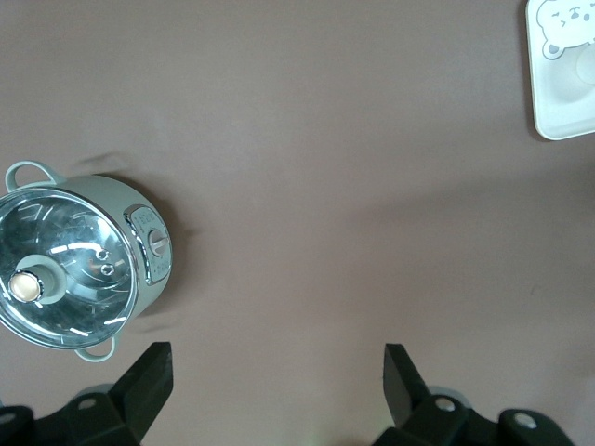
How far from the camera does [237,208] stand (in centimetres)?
60.5

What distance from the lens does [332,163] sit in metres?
0.581

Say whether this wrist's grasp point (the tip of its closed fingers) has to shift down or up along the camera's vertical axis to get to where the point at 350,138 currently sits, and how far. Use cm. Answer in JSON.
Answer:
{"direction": "up", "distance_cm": 20.2}

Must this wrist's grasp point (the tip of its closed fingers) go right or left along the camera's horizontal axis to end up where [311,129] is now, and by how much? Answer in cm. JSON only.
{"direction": "right", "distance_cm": 2.8}

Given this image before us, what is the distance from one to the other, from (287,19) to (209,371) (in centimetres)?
62.1

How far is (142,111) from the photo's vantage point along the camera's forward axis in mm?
576

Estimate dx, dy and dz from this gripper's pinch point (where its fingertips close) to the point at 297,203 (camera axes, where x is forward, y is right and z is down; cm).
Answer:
(43.4, 0.5, -10.2)

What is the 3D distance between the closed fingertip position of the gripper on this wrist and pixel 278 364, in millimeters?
540

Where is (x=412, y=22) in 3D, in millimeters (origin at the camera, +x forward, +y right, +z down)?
(529, 166, -303)

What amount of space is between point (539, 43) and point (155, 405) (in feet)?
2.152

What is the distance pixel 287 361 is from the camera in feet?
2.183

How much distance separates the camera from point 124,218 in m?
0.504

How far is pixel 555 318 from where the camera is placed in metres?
0.620

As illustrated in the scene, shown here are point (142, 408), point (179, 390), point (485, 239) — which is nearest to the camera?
point (142, 408)

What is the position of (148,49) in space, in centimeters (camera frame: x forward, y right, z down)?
(55.5, -23.6, -27.6)

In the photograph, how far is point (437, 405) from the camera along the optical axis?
10.6 cm

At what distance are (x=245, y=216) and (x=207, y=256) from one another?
10.0 cm

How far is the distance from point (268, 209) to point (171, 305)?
0.253 metres

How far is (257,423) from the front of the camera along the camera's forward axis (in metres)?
0.699

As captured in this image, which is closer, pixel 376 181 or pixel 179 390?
pixel 376 181

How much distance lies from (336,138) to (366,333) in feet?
1.127

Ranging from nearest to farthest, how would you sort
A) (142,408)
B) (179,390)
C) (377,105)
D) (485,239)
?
(142,408), (377,105), (485,239), (179,390)

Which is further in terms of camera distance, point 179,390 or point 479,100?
point 179,390

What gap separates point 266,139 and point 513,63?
0.391 metres

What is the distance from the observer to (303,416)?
69.0 centimetres

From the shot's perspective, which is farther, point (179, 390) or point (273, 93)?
point (179, 390)

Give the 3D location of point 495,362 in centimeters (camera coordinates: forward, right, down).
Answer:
(64.4, 35.1, 24.5)
